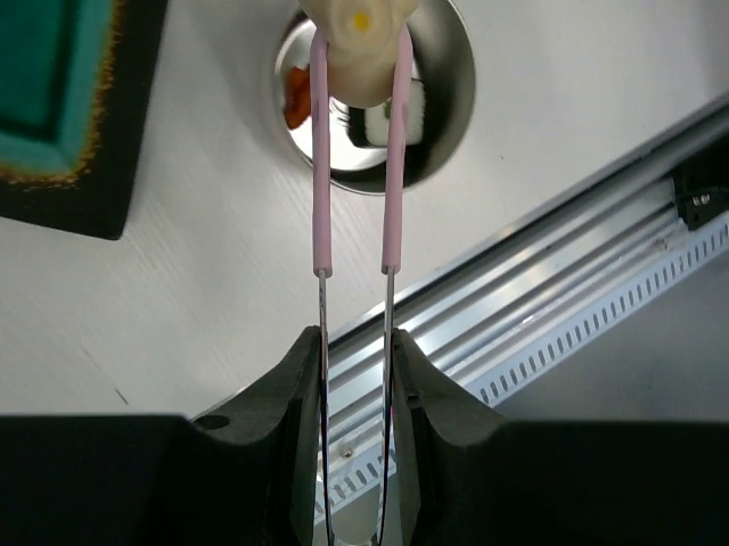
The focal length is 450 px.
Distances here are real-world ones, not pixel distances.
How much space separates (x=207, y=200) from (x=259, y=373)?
12.9 centimetres

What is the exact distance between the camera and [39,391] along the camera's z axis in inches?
10.95

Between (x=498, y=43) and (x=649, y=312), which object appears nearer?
(x=498, y=43)

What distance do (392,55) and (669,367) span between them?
49.6 cm

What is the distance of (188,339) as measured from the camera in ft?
0.99

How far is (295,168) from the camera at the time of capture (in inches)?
11.48

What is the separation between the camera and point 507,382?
0.41 metres

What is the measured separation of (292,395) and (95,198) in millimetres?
213

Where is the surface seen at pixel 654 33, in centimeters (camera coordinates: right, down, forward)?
(23.2, -19.7, 35.4)

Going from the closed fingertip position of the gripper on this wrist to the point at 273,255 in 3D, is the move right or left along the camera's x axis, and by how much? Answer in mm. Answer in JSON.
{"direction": "left", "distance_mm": 61}

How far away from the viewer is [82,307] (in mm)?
273

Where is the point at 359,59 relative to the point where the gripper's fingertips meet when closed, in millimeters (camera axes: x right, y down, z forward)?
(0, -96, 6)

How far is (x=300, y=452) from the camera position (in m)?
0.07

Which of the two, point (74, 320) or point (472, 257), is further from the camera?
point (472, 257)

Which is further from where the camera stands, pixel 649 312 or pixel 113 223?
pixel 649 312

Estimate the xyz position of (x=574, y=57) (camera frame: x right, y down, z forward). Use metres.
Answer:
(0.160, -0.168, 0.336)

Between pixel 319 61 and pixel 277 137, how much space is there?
0.444ft

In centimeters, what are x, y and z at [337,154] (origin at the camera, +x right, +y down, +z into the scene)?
(-1.9, -8.1, 29.3)

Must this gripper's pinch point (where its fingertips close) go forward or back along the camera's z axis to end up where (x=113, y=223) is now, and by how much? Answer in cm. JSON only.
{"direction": "forward", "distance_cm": 9.2}

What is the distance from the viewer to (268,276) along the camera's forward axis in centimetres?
30.7

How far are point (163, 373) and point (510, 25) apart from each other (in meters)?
0.34

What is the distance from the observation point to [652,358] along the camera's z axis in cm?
47.2

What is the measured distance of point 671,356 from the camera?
0.48m

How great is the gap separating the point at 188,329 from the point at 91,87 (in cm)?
15.3

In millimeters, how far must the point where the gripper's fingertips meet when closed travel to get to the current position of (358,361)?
207

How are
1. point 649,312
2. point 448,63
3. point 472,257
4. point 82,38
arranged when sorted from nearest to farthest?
point 82,38 < point 448,63 < point 472,257 < point 649,312

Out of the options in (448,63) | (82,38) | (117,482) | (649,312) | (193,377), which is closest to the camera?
(117,482)
